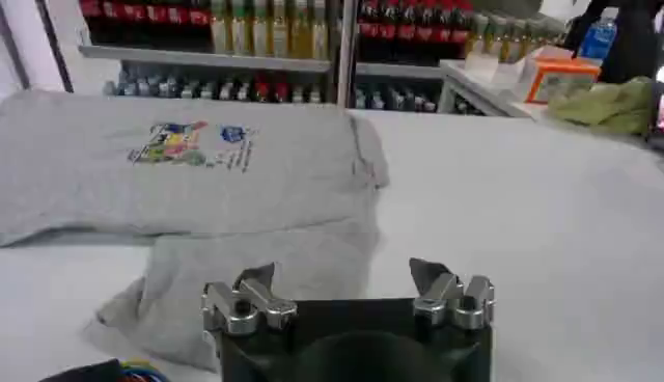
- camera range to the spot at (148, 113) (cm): 54.9
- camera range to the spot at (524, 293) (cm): 29.0
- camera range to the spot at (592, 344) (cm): 25.1
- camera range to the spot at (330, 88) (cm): 132.2
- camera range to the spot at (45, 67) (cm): 181.3
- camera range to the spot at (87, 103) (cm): 56.6
